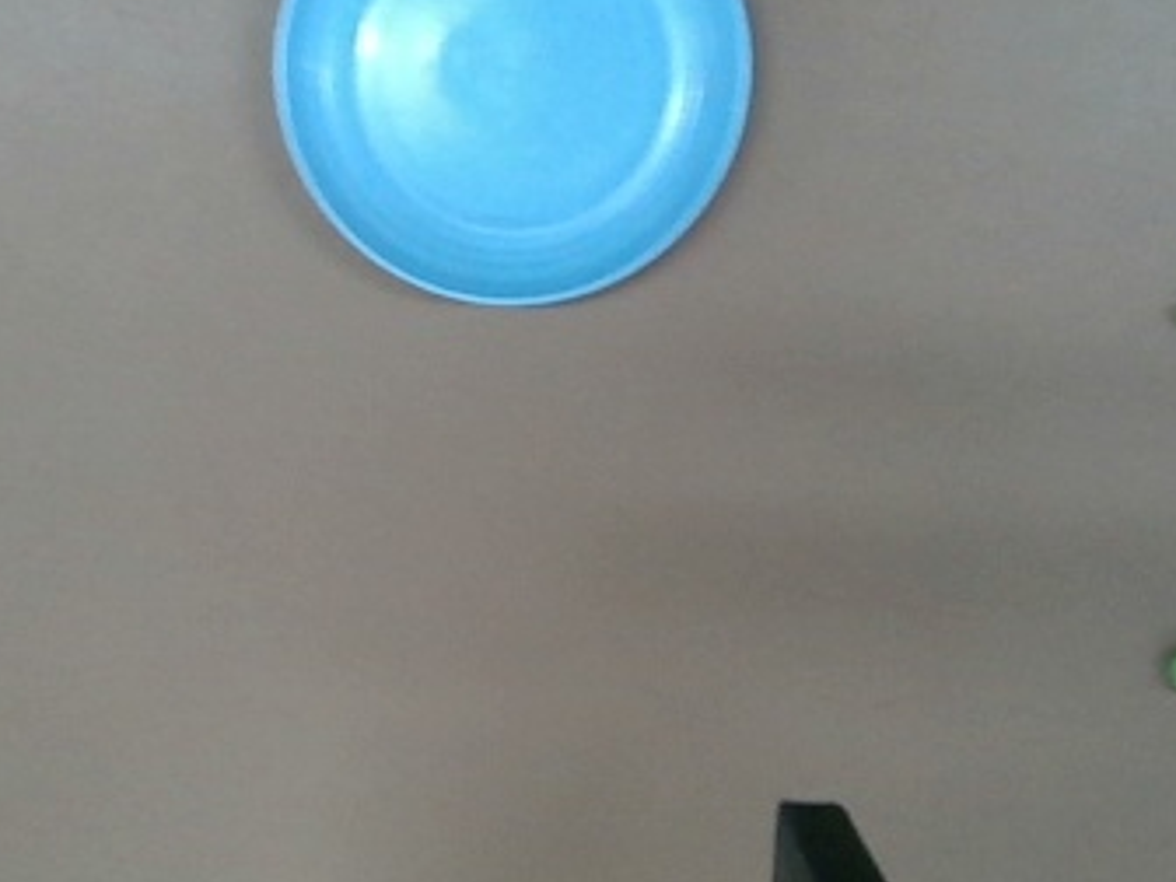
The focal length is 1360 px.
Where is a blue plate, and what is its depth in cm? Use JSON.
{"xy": [512, 33], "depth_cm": 59.0}
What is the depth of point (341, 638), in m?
0.642
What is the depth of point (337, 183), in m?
0.591
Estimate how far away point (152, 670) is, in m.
0.648
